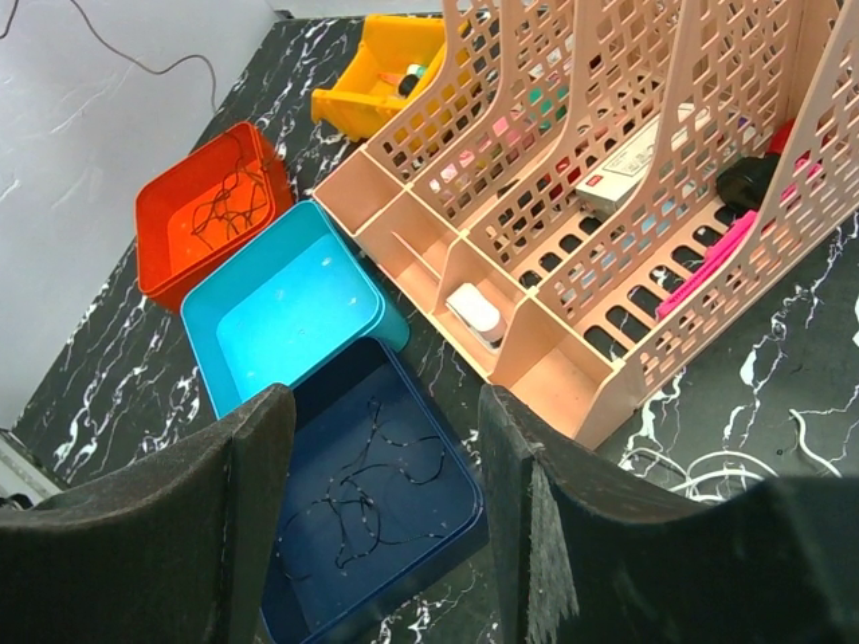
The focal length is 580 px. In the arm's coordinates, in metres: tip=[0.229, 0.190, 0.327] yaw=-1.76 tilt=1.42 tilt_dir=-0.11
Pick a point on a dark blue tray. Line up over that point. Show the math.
Dark blue tray: at (342, 576)
Going straight down, the gripper lands at: (595, 559)
Error right in the picture ~ -0.197 m
Error up in the picture ~ 0.002 m
Picture right, in the arm's axes = (cos(yaw), sin(yaw)) = (cos(-1.76), sin(-1.76)) = (-0.188, -0.982)
Picture up, in the arm's axes = (-sin(yaw), cos(yaw)) = (0.982, -0.188)
Move = error right * picture right + error up * picture up = -0.197 * (-0.188, -0.982) + 0.002 * (0.982, -0.188) = (0.039, 0.193) m
Goal = tip + move = (0.229, 0.190) + (0.039, 0.193) = (0.268, 0.383) m
Distance to move = sqrt(0.039**2 + 0.193**2) = 0.197 m
Lined up to begin with (within 0.02 m)? 0.197 >= 0.02, so no
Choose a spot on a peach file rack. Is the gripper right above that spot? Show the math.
Peach file rack: at (448, 195)
Going straight down, the gripper lands at: (595, 559)
Error right in the picture ~ -0.073 m
Error up in the picture ~ 0.316 m
Picture right, in the arm's axes = (cos(yaw), sin(yaw)) = (cos(-1.76), sin(-1.76)) = (-0.188, -0.982)
Picture up, in the arm's axes = (-sin(yaw), cos(yaw)) = (0.982, -0.188)
Move = error right * picture right + error up * picture up = -0.073 * (-0.188, -0.982) + 0.316 * (0.982, -0.188) = (0.324, 0.012) m
Goal = tip + move = (0.229, 0.190) + (0.324, 0.012) = (0.553, 0.202) m
Distance to move = sqrt(0.324**2 + 0.012**2) = 0.324 m
Lined up (within 0.02 m)? 0.324 >= 0.02, so no
